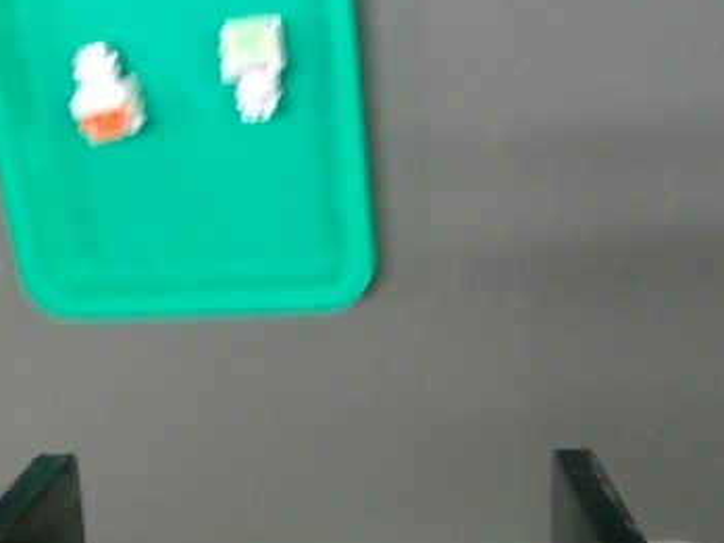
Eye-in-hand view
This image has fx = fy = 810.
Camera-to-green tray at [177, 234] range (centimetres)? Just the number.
61.2
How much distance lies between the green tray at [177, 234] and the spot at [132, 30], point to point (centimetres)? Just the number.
15.4
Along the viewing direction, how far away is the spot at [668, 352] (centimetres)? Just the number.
61.2
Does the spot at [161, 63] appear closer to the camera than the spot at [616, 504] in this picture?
no
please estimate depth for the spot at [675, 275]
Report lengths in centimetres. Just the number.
58.7
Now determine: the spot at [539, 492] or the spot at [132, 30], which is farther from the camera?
spot at [539, 492]
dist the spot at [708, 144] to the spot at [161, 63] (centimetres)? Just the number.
38.7
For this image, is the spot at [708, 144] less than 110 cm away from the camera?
yes
